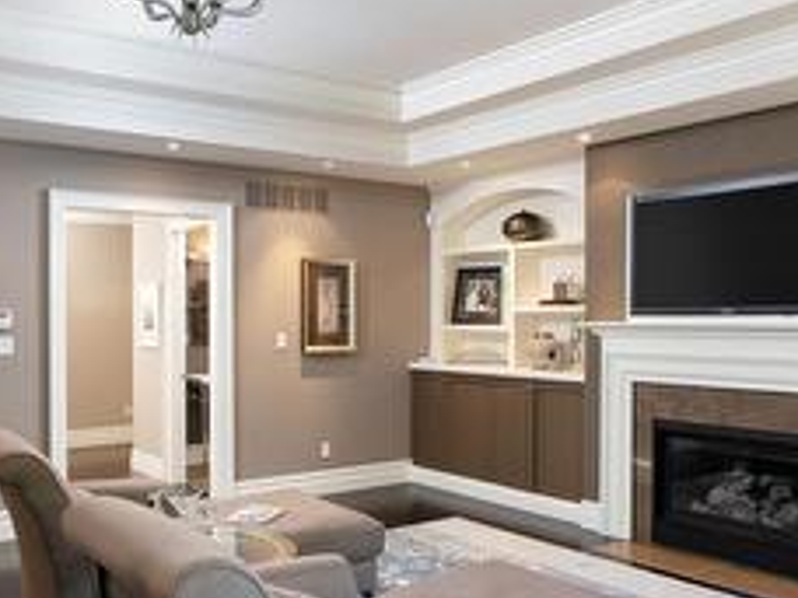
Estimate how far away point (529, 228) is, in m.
6.602
